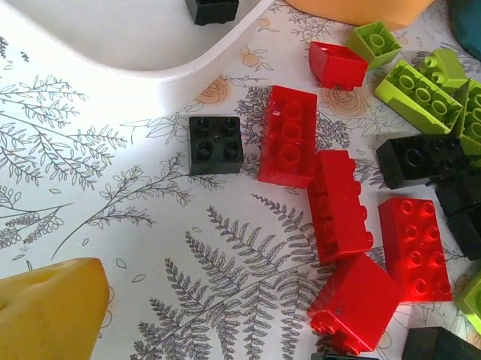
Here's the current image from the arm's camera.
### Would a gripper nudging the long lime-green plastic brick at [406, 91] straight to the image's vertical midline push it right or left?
Left

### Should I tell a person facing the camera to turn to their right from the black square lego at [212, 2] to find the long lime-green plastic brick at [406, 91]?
No

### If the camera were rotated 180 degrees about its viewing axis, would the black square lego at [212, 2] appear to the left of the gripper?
No

